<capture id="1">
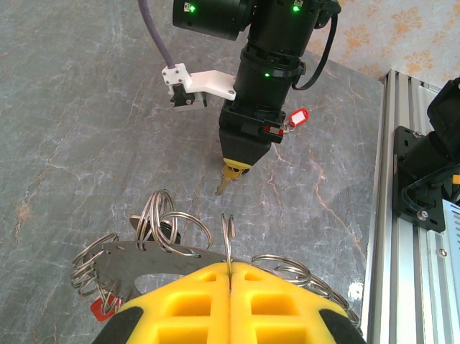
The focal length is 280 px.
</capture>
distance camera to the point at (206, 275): 8 cm
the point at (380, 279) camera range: 32 cm
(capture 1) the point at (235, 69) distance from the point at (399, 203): 34 cm
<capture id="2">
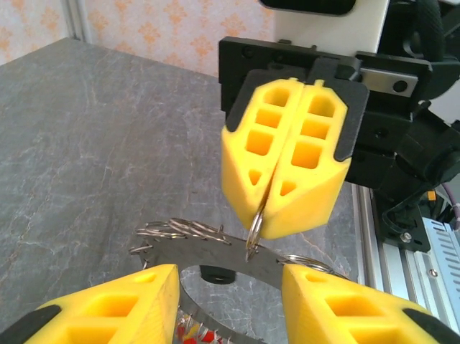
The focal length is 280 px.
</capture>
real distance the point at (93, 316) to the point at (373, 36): 15 cm
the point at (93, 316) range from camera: 6 cm
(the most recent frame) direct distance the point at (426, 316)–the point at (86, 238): 34 cm
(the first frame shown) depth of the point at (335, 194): 38 cm
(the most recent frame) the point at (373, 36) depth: 13 cm
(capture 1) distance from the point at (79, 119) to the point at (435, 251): 49 cm
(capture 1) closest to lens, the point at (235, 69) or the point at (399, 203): the point at (399, 203)
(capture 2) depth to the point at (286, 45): 14 cm
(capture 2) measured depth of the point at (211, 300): 30 cm
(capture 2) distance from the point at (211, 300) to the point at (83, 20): 77 cm
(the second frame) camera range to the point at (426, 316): 6 cm
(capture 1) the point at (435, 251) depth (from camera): 36 cm
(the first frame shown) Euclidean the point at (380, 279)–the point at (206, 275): 32 cm
